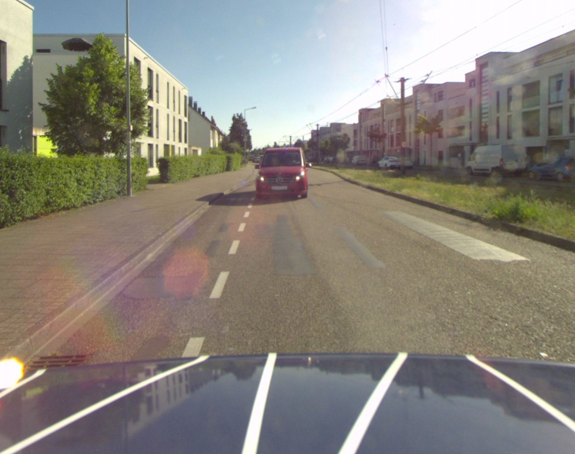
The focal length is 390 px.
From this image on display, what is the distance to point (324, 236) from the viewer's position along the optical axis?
8.00 metres

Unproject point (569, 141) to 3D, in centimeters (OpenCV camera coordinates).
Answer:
(2193, -681, 3023)

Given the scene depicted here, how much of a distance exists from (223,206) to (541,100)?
35.3 metres

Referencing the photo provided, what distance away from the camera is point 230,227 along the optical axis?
9.41 m

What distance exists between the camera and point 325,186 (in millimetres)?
19458

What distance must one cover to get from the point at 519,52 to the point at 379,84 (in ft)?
74.0

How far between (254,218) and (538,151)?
42.2 meters

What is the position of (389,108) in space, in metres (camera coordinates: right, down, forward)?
(20.13, -23.75, 74.68)

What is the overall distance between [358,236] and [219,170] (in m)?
25.9

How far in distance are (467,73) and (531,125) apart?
1525cm

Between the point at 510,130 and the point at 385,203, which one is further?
the point at 510,130

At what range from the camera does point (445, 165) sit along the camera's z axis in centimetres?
4803

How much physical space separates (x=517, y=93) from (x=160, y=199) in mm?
38692

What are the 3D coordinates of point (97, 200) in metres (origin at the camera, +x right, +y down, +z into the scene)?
(-5.96, -0.86, 11.84)

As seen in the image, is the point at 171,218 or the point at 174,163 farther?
the point at 174,163

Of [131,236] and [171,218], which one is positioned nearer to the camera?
[131,236]

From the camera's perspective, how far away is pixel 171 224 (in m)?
9.26

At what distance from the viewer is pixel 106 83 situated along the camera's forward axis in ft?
45.2

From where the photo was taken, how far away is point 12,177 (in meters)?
7.70

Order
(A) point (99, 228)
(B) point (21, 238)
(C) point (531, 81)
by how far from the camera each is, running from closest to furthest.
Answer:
1. (B) point (21, 238)
2. (A) point (99, 228)
3. (C) point (531, 81)

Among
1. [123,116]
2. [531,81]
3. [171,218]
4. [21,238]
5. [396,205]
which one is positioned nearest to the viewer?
[21,238]

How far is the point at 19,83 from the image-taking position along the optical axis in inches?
499

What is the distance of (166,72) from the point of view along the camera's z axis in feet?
102
